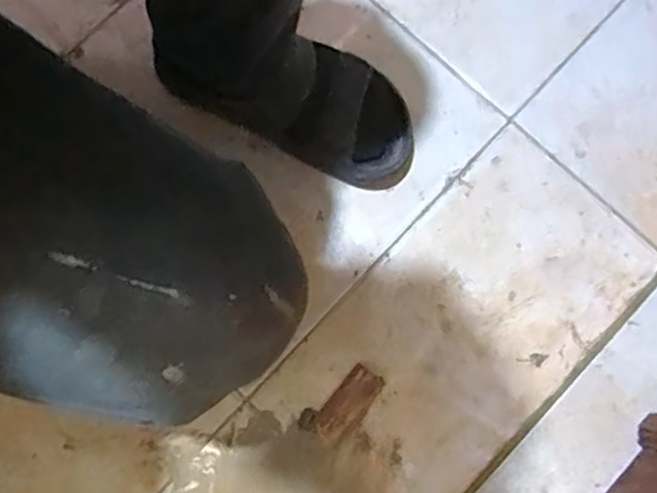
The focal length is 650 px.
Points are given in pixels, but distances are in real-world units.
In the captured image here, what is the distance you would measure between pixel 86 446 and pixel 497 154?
0.514m

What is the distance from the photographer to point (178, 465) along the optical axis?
0.651 metres

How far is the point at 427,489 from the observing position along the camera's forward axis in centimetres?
63.2

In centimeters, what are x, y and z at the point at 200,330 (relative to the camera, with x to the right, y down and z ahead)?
(-7.4, 4.8, 38.3)

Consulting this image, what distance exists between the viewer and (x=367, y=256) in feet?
2.215

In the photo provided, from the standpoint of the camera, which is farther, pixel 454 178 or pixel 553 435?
pixel 454 178

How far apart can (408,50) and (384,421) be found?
0.397 m

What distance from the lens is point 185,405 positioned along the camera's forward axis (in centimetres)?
41.6

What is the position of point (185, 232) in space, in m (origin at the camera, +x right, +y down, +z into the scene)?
(-0.083, -0.008, 0.384)

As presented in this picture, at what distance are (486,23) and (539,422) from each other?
43.4cm

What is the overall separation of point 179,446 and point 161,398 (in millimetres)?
270

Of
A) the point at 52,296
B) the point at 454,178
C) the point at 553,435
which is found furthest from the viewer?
the point at 454,178

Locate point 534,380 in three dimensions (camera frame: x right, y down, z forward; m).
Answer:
(0.207, 0.135, 0.646)

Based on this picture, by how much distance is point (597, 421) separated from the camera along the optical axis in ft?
2.036

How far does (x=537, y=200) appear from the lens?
0.683 meters

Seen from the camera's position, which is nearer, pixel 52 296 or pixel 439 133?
pixel 52 296

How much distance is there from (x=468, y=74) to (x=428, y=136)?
8.9 cm

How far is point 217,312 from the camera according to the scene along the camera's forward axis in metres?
0.386

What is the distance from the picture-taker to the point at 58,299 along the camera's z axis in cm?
35.9

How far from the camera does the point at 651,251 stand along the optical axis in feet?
2.172

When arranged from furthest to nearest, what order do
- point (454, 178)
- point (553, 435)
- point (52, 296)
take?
1. point (454, 178)
2. point (553, 435)
3. point (52, 296)

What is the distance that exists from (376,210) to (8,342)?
396 millimetres
